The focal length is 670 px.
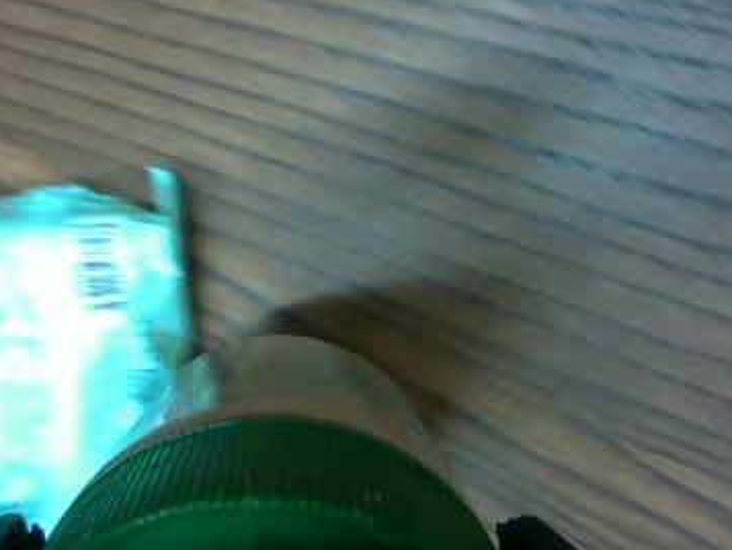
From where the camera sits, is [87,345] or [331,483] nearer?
[331,483]

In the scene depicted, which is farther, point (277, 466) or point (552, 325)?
point (552, 325)

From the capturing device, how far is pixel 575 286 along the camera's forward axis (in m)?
0.162

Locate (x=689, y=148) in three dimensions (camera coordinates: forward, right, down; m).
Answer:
(0.155, 0.070, -0.027)

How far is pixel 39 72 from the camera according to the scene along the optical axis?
0.571 feet

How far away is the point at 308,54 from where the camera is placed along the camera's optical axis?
164 millimetres

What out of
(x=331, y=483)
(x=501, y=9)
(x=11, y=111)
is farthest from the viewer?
(x=11, y=111)

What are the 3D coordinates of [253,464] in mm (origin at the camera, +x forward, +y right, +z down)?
(70, -12, 20)

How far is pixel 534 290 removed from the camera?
0.537 feet

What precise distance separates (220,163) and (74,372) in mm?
66

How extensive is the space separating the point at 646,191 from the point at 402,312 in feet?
0.200

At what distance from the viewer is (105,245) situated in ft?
0.514

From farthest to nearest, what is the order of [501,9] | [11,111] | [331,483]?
1. [11,111]
2. [501,9]
3. [331,483]

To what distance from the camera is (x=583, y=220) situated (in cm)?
16.0

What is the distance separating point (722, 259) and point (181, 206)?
129 mm

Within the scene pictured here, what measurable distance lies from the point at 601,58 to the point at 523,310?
59 millimetres

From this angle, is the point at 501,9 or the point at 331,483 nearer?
the point at 331,483

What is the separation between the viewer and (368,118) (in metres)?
0.164

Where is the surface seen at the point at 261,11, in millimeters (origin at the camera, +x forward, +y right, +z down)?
(164, -26, -64)

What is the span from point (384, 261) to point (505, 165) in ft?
0.118

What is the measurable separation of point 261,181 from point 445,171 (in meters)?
0.046

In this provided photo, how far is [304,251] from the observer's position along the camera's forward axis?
0.170 meters

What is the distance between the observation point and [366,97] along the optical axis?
16.3cm
